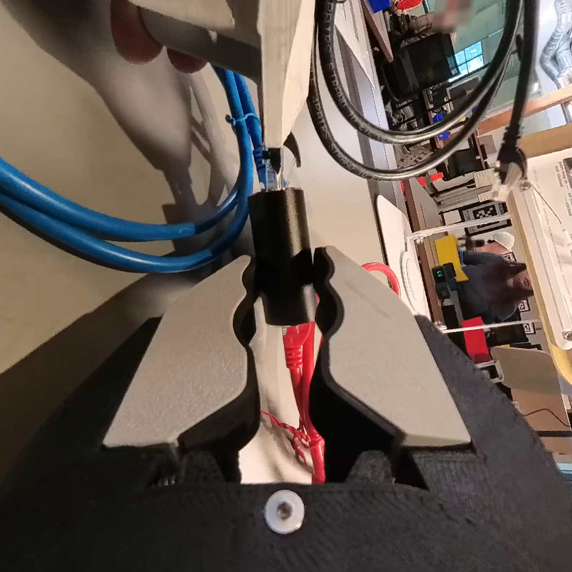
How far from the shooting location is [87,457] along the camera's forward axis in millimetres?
62

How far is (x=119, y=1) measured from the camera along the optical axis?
0.121 m

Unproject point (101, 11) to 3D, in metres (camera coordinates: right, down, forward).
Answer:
(-0.077, -0.115, 0.140)

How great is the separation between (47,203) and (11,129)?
29 mm

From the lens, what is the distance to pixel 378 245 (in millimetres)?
392

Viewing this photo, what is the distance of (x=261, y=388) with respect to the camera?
17.4cm

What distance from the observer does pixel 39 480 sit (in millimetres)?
59

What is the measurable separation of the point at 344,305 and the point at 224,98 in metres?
0.165

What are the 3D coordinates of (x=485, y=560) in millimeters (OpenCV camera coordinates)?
(27, 37, 45)

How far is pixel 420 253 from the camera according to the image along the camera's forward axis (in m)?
1.571

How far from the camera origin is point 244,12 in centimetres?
9.6

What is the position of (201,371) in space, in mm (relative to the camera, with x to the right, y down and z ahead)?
(-19, 20, 78)

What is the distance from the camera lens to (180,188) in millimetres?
156

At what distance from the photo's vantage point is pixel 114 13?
0.123 m
